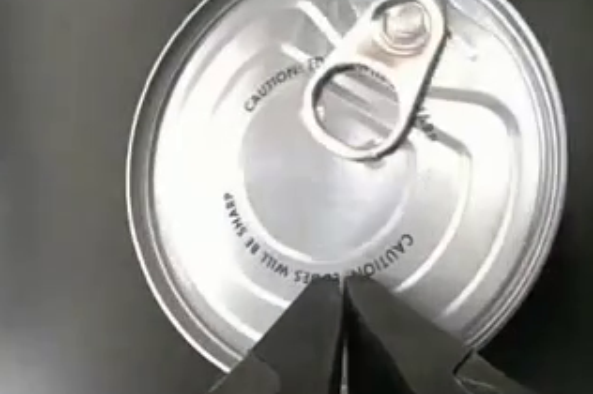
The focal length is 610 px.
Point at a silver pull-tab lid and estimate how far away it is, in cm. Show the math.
Position in the image: (391, 45)
Opposite edges: (339, 44), (422, 99)
Apparent size = sqrt((422 - 339)**2 + (99 - 44)**2) = 100 px
Actual size ~ 2.0 cm
Distance from the camera = focal length * actual size / apparent size = 610 * 2.0 / 100 = 12.2 cm
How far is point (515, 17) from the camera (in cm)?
12.2
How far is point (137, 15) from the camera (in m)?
0.170
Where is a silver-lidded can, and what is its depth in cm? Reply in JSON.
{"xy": [380, 173], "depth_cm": 12.3}
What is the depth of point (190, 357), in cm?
15.3
